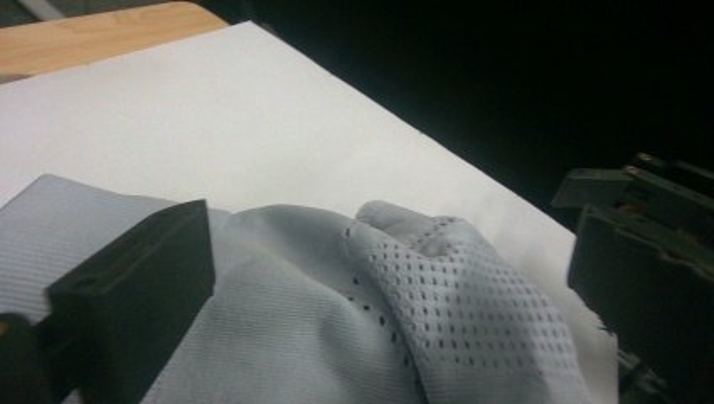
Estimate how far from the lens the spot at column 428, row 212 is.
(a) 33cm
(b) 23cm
(a)

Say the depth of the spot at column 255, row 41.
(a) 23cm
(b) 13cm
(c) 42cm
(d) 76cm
(c)

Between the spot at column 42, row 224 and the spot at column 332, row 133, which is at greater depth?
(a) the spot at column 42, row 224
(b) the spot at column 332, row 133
(b)

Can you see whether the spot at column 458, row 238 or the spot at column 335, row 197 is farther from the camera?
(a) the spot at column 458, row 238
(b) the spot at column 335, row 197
(b)

